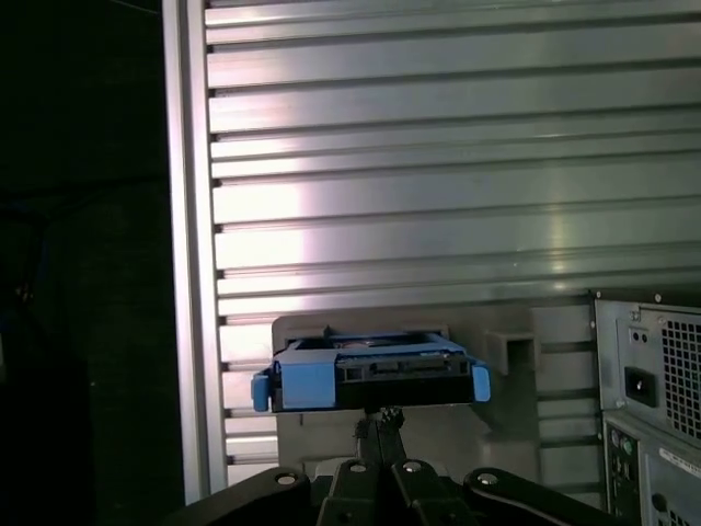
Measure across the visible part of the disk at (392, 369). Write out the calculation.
Actual size ≈ 11.1 cm
Opposite edges: (255, 375), (485, 366)
Size in the image = sqrt((485 - 255)^2 + (375 - 366)^2) = 230 px
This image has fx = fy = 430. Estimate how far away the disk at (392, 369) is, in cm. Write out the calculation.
Distance from the camera = focal length * actual size / size in the image = 430 * 11.1 / 230 = 20.8 cm
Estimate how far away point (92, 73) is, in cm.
121.7
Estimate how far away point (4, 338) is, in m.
1.006
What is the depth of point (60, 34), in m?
1.225
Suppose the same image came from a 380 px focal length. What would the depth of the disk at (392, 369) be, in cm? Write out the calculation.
Distance from the camera = focal length * actual size / size in the image = 380 * 11.1 / 230 = 18.3 cm
